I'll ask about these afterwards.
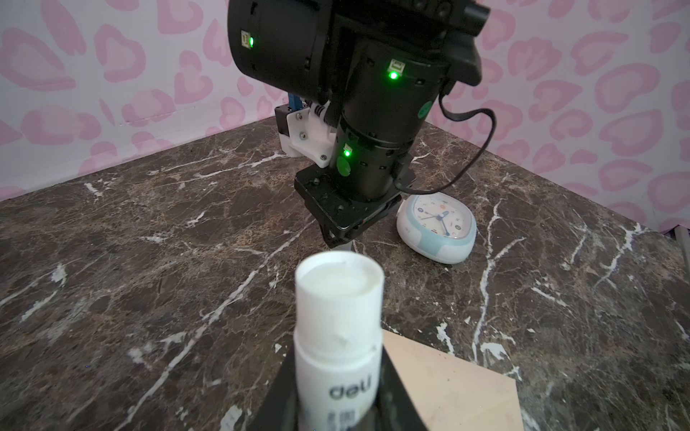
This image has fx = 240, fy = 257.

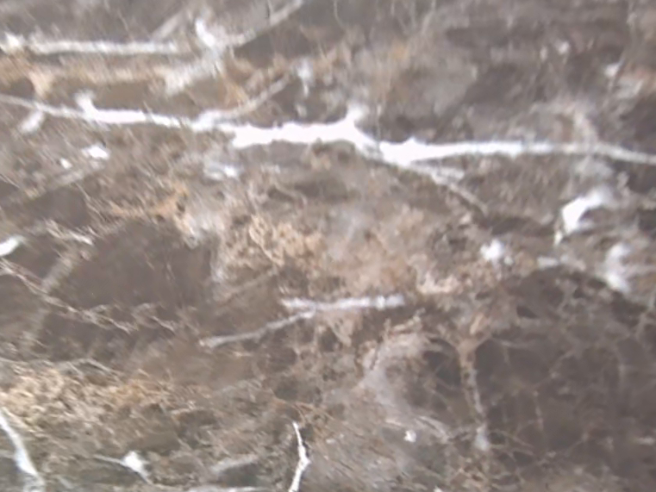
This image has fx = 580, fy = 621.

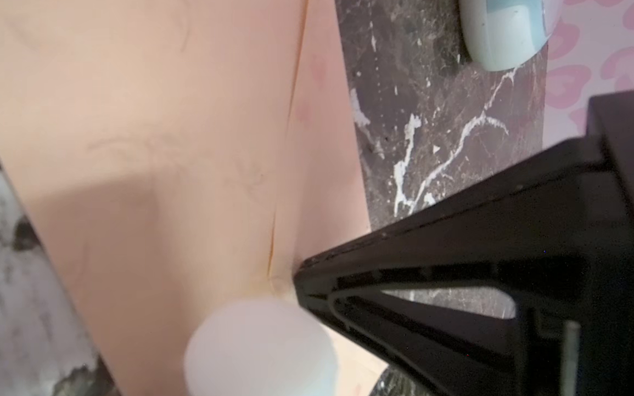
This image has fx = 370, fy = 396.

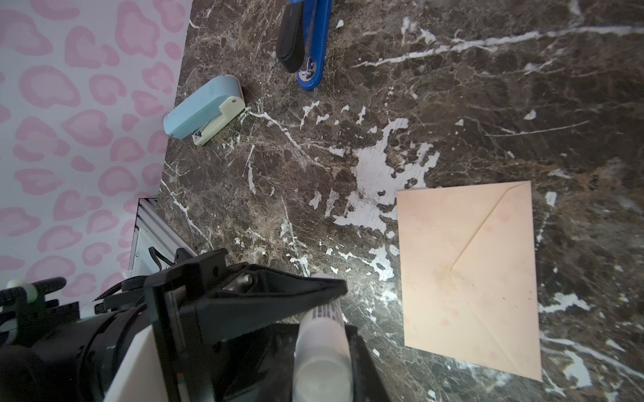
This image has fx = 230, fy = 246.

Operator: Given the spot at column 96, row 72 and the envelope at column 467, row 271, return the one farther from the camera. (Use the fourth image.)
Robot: The spot at column 96, row 72
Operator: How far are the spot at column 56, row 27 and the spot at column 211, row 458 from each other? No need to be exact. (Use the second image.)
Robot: Around 24 centimetres
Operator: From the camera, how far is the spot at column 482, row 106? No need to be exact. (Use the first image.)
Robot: Around 56 centimetres
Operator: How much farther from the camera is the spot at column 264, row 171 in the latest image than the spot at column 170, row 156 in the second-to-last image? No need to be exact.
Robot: 28 centimetres
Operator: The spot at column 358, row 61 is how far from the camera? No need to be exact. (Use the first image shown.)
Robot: Around 13 centimetres
